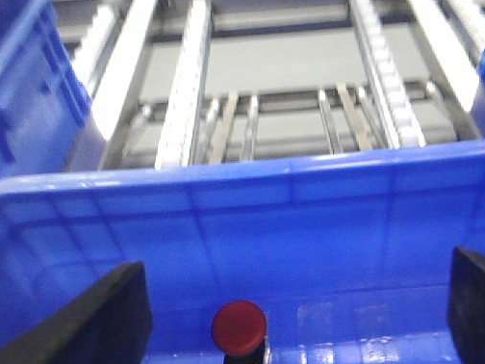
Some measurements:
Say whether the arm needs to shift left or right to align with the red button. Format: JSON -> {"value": "left"}
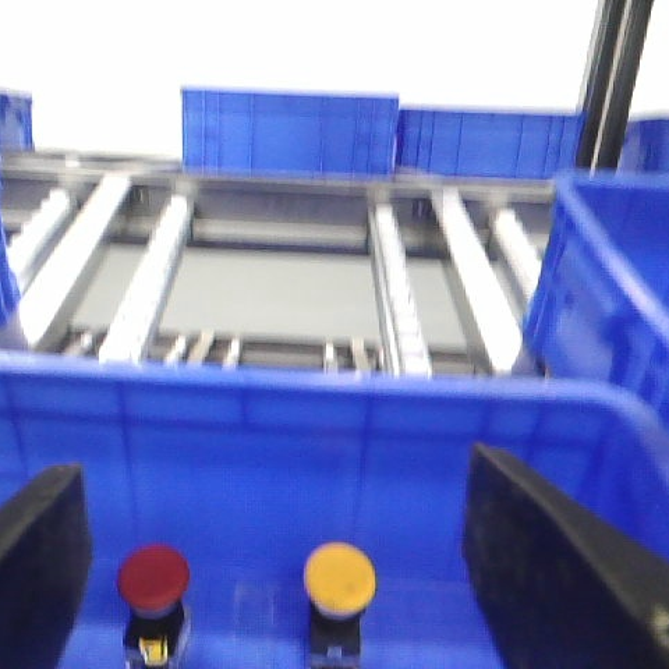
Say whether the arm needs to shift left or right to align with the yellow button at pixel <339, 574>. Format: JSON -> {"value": "right"}
